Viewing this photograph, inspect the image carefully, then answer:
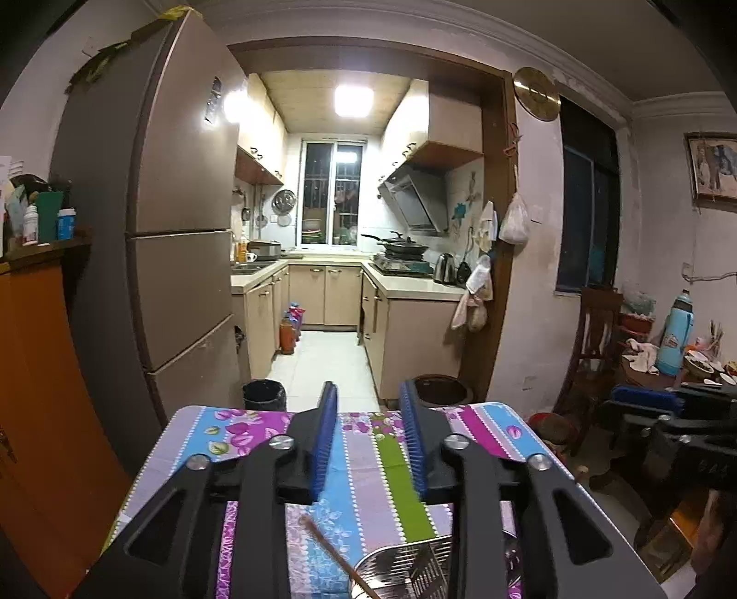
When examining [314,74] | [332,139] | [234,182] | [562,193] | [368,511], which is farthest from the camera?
[332,139]

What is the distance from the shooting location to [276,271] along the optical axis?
231.1 cm

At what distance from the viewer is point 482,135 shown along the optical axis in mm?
1353

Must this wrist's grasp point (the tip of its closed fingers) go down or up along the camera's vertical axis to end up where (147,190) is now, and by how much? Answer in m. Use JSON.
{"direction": "up", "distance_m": 0.332}

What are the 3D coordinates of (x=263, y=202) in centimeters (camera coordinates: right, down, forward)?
(-122.8, -131.7, 302.4)

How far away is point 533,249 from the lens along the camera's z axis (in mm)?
1287

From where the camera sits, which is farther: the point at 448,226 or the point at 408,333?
the point at 448,226

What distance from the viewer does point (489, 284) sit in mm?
1377

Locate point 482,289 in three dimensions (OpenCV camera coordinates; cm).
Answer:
(59.6, -12.8, 139.1)

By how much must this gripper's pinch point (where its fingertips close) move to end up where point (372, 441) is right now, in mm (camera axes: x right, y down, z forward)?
(11, 206, 367)

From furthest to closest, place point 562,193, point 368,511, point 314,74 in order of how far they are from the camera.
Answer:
point 314,74, point 562,193, point 368,511

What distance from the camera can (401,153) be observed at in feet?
6.11

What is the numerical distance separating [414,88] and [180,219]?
5.830 ft

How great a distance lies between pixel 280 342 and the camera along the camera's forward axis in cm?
252.2

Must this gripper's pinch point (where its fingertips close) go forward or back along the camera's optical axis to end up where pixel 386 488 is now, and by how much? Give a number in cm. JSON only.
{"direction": "forward", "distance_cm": 25.6}

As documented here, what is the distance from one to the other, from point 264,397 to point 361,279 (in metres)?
1.79

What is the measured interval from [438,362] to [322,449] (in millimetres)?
1733

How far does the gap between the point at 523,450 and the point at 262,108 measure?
2549 millimetres

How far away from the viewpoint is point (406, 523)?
320 mm

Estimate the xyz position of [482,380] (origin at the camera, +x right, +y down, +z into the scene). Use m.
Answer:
(0.674, 0.388, 1.530)

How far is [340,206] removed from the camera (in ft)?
10.91

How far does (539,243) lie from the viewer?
1.28 m

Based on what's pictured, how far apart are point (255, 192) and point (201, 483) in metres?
3.46

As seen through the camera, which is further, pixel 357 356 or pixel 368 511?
pixel 357 356

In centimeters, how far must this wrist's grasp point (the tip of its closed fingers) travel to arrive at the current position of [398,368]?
162.6

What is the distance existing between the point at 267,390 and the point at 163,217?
1169mm

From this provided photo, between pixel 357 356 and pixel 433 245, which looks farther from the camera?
pixel 357 356
